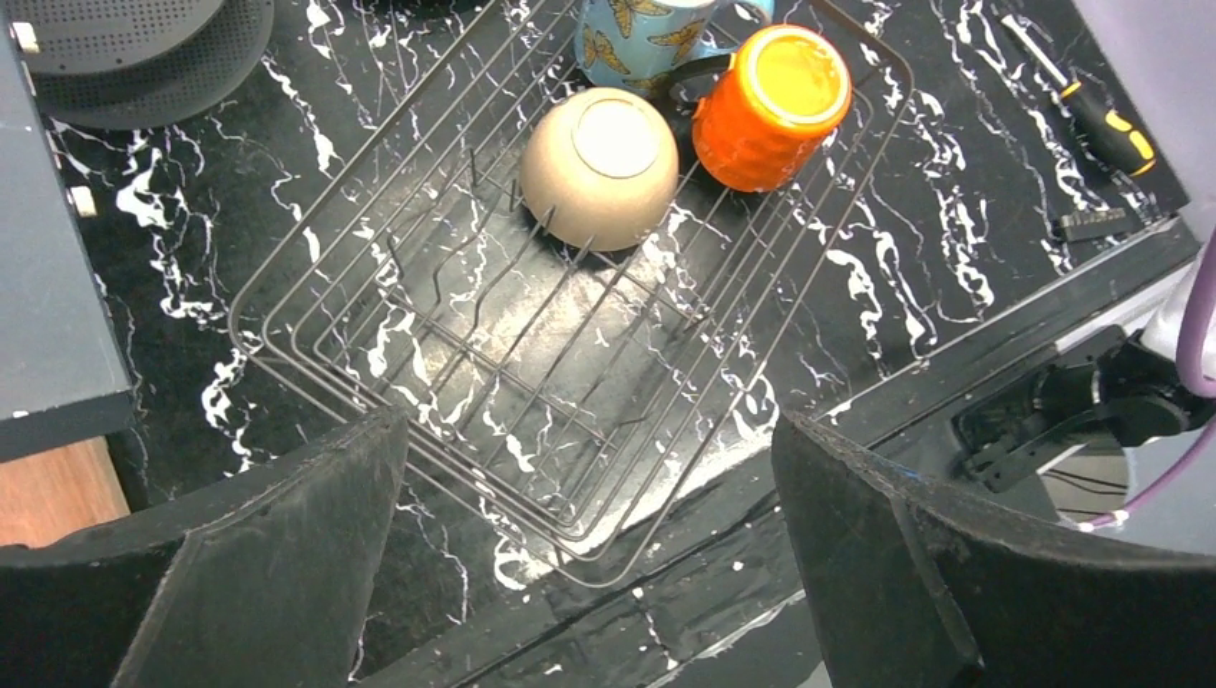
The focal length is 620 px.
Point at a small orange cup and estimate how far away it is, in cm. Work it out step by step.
Location: (775, 108)
Opposite edges: (726, 70), (816, 148)
Apparent size = √((816 − 726)² + (148 − 70)²) = 119 px
True size ≈ 7.9 cm
Distance = focal length × true size ÷ apparent size = 620 × 7.9 ÷ 119 = 41.2 cm
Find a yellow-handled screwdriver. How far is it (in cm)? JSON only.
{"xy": [1112, 136], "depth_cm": 56.5}
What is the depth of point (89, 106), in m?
0.420
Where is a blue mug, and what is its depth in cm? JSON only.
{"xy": [640, 39], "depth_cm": 40.0}
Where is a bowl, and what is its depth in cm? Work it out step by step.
Location: (601, 158)
Opposite edges: (565, 241), (637, 96)
Apparent size = √((637 − 565)² + (241 − 96)²) = 162 px
True size ≈ 10.6 cm
Distance = focal length × true size ÷ apparent size = 620 × 10.6 ÷ 162 = 40.6 cm
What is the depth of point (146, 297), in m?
0.410
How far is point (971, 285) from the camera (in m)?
0.535
